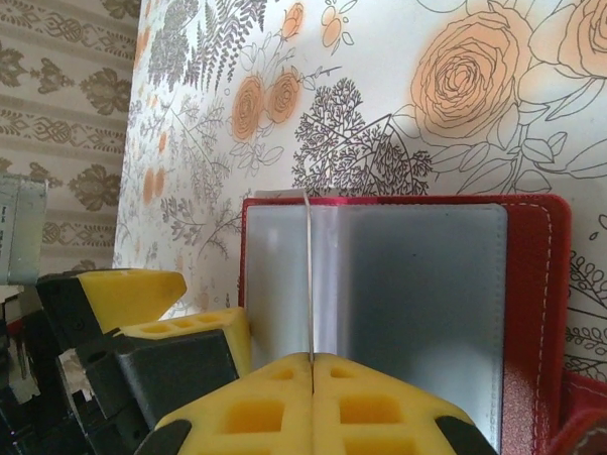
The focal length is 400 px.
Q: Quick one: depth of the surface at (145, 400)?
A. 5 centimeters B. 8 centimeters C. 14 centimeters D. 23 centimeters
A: C. 14 centimeters
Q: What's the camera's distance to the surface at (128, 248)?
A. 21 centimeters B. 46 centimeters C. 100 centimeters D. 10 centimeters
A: B. 46 centimeters
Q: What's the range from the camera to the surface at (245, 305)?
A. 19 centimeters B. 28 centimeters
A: A. 19 centimeters
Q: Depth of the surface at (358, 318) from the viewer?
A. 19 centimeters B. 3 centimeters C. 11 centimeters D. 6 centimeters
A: C. 11 centimeters
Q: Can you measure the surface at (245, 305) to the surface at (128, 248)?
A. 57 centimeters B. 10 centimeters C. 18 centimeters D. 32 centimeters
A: D. 32 centimeters
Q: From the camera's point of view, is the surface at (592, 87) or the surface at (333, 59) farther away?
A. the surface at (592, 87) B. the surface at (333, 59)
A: B. the surface at (333, 59)
